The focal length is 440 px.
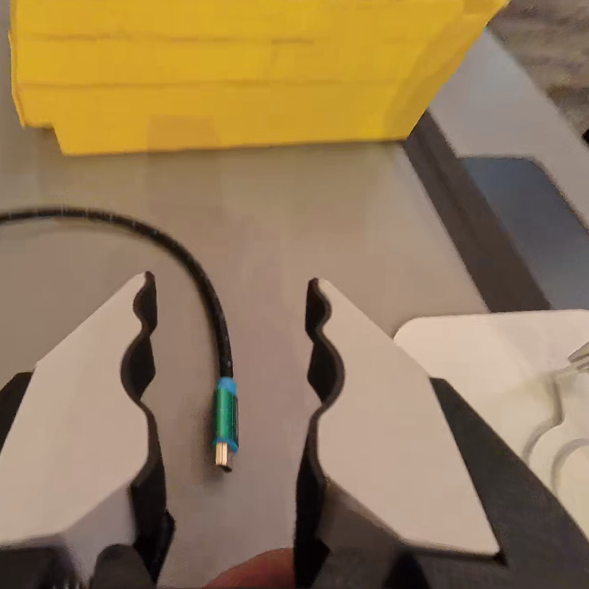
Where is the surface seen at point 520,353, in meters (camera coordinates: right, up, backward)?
(0.129, -0.036, -0.279)

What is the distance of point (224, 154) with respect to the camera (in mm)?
323

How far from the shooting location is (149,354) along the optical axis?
10.9 cm

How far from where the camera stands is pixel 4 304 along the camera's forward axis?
0.698 ft

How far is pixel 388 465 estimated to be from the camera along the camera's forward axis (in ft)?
0.244

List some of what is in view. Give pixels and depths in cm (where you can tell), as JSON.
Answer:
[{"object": "yellow bin", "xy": [218, 55], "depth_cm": 26.0}, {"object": "clear lens", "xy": [587, 452]}]

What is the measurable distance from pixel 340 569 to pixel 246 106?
0.292 m

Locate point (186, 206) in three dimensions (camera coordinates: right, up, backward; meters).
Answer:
(-0.073, 0.057, -0.285)

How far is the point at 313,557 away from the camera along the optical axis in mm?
185

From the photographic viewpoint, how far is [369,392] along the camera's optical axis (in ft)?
0.295

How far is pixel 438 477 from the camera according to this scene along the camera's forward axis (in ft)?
0.240

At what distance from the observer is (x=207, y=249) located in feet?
0.883
